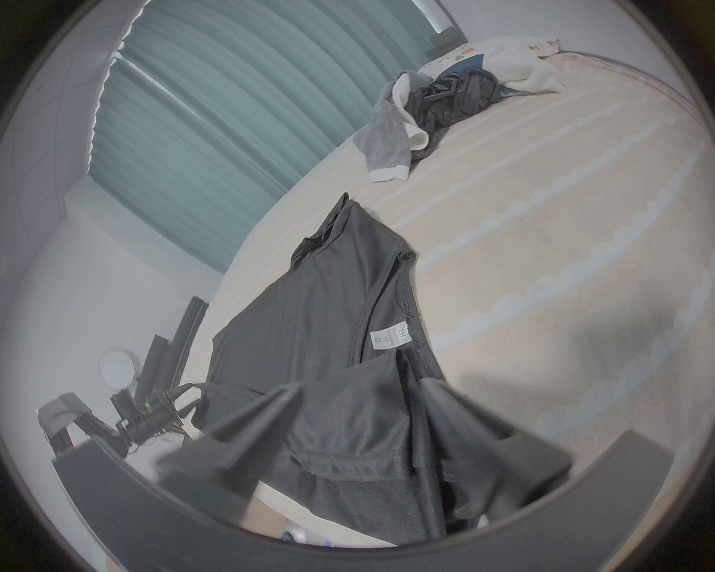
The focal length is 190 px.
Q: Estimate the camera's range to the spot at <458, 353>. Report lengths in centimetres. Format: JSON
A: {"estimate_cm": 11.8}
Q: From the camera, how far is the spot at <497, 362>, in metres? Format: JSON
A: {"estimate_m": 0.099}
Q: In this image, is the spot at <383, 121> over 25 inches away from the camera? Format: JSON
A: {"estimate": false}
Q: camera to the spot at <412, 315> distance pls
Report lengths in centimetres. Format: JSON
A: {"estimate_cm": 15.3}
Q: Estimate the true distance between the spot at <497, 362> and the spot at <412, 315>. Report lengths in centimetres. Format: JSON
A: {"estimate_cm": 7.2}
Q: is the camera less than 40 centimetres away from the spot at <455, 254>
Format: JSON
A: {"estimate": true}
